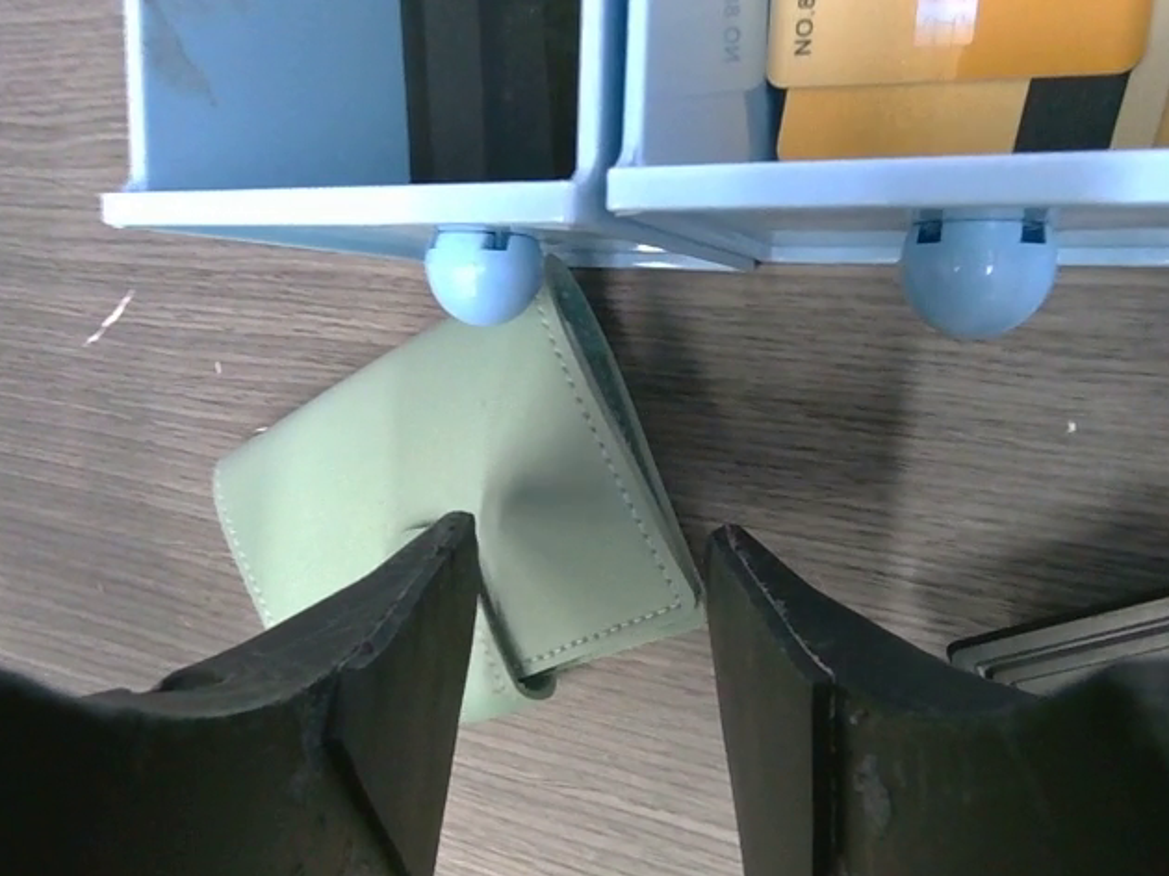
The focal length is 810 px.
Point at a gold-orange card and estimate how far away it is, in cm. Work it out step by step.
Pixel: (845, 41)
Edge pixels: (770, 43), (1145, 43)
Size in the image = 1145 - 770 = 375 px
True size: about 5.5 cm
Depth = focal length * true size / size in the image = 810 * 5.5 / 375 = 11.9 cm
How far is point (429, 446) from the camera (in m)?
0.163
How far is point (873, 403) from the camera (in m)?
0.149
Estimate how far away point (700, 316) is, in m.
0.159
